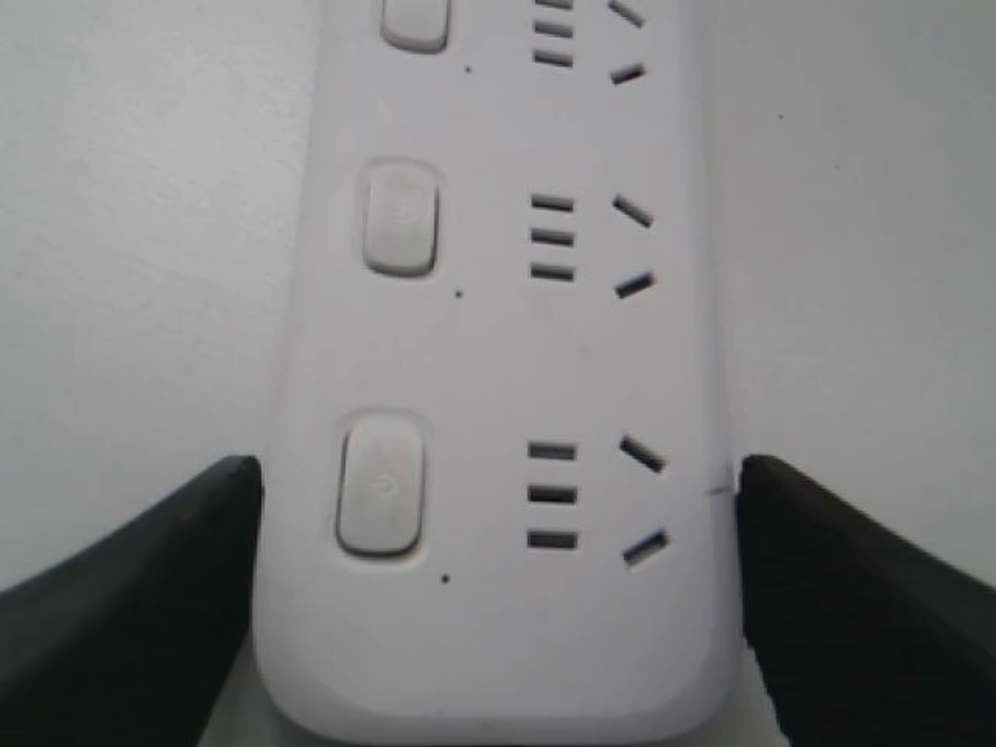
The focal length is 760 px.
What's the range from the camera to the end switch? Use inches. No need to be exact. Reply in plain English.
4 inches from the camera.

